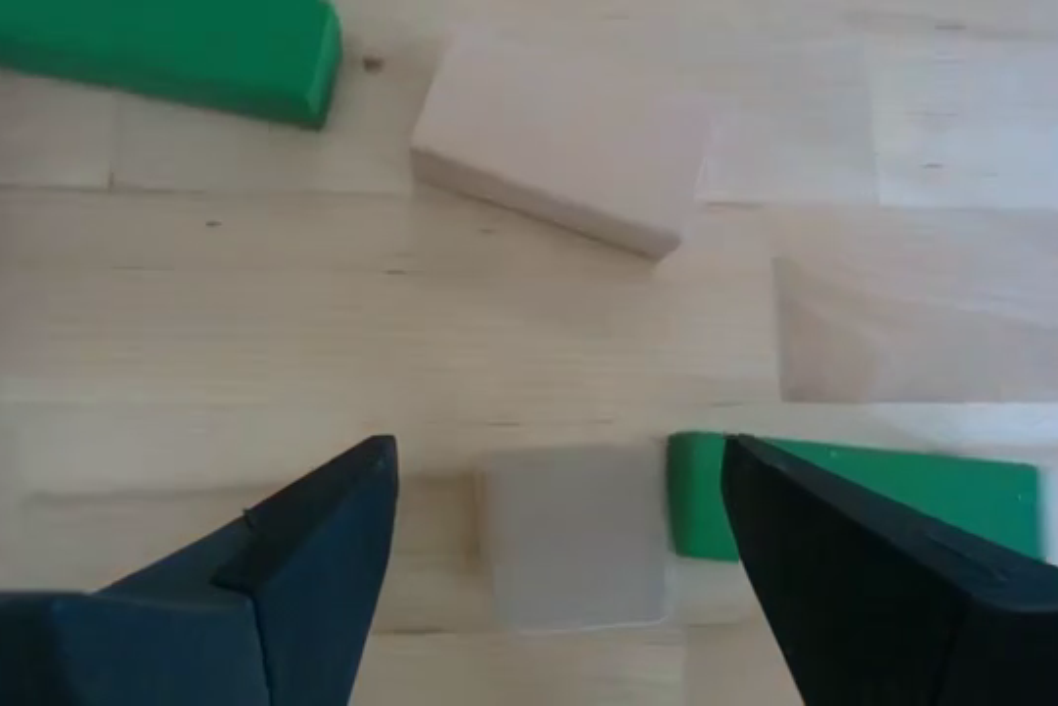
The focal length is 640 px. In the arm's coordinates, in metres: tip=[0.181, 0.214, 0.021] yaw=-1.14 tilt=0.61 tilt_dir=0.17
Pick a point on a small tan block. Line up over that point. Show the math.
Small tan block: pixel (571, 534)
Where the gripper would land: (514, 478)
Error right in the image: about 0.013 m
Error up in the image: about -0.013 m
Image right, in the arm's axes = (cos(yaw), sin(yaw)) = (cos(-1.14), sin(-1.14)) = (0.418, -0.909)
Image up, in the arm's axes = (-sin(yaw), cos(yaw)) = (0.909, 0.418)
Move = error right * image right + error up * image up = 0.013 * (0.418, -0.909) + (-0.013) * (0.909, 0.418) = (-0.006, -0.017) m
New position = tip + move = (0.181, 0.214) + (-0.006, -0.017) = (0.175, 0.197) m
Distance to move = sqrt((-0.006)^2 + (-0.017)^2) = 0.018 m
Lined up already (within 0.02 m)? 0.018 < 0.02, so yes
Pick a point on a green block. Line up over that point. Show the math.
Green block: pixel (962, 497)
Where the gripper would land: (514, 478)
Error right in the image: about 0.100 m
Error up in the image: about -0.004 m
Image right, in the arm's axes = (cos(yaw), sin(yaw)) = (cos(-1.14), sin(-1.14)) = (0.418, -0.909)
Image up, in the arm's axes = (-sin(yaw), cos(yaw)) = (0.909, 0.418)
Move = error right * image right + error up * image up = 0.100 * (0.418, -0.909) + (-0.004) * (0.909, 0.418) = (0.038, -0.093) m
New position = tip + move = (0.181, 0.214) + (0.038, -0.093) = (0.219, 0.121) m
Distance to move = sqrt(0.038^2 + (-0.093)^2) = 0.100 m
Lined up already (within 0.02 m)? 0.100 >= 0.02, so no
